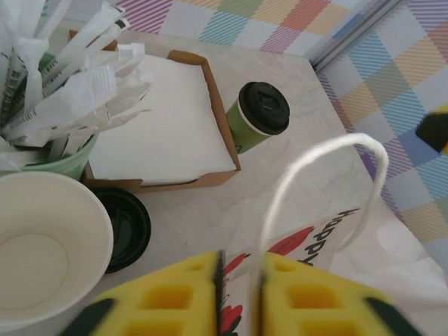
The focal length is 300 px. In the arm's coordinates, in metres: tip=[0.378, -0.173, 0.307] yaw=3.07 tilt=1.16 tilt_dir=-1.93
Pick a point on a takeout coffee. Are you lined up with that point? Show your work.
Takeout coffee: at (259, 115)
Spot straight below the gripper: (77, 333)
Gap right in the image ≈ 0.140 m
Gap up in the image ≈ 0.259 m
Image right, in the arm's axes = (cos(yaw), sin(yaw)) = (cos(3.07), sin(3.07)) = (-0.997, 0.072)
Image up, in the arm's axes = (-sin(yaw), cos(yaw)) = (-0.072, -0.997)
Move = gap right × image right + gap up × image up = 0.140 × (-0.997, 0.072) + 0.259 × (-0.072, -0.997) = (-0.158, -0.248) m
Goal = tip + move = (0.378, -0.173) + (-0.158, -0.248) = (0.220, -0.421) m
Length of the move = √((-0.158)² + (-0.248)²) = 0.294 m
Lined up (within 0.02 m)? 0.294 ≥ 0.02, so no
